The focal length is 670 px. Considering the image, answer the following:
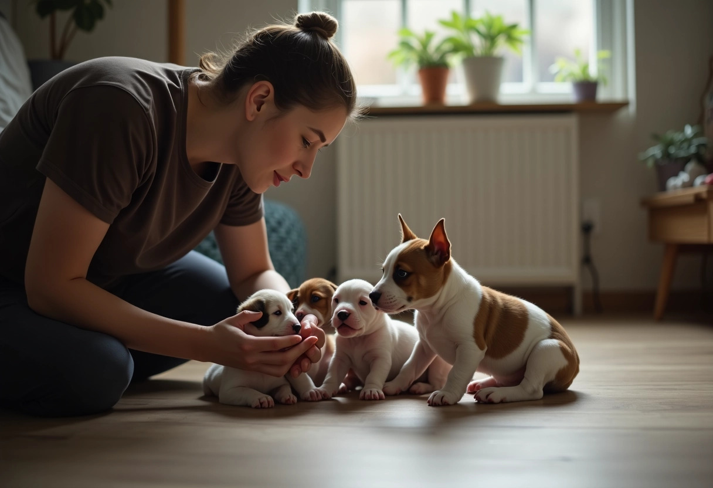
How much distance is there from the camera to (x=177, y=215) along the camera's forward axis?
134 cm

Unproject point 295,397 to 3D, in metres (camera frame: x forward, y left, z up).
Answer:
(1.32, 0.12, -0.30)

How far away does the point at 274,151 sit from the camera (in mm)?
1235

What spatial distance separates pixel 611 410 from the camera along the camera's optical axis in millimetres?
1205

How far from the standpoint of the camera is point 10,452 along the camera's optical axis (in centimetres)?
97

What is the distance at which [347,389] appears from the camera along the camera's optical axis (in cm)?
148

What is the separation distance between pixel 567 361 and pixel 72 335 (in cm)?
92

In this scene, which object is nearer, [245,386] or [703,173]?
[245,386]

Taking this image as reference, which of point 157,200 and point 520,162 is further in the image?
point 520,162

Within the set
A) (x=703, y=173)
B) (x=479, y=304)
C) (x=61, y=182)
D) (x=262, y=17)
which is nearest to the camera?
(x=61, y=182)

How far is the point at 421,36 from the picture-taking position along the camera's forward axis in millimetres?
3078

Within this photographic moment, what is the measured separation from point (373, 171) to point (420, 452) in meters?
2.17

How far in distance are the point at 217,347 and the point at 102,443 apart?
0.25m

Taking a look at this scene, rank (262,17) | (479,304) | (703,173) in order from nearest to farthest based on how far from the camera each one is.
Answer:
1. (479,304)
2. (703,173)
3. (262,17)

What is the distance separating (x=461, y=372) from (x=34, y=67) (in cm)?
234

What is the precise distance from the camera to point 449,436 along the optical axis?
105 centimetres

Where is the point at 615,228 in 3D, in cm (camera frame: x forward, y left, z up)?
(311, -120, 7)

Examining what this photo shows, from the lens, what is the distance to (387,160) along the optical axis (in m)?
3.04

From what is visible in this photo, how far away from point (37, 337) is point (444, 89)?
227 centimetres

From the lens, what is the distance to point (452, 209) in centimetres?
303

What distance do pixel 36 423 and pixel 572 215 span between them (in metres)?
2.38

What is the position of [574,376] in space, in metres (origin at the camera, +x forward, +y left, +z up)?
(1.37, -0.44, -0.27)
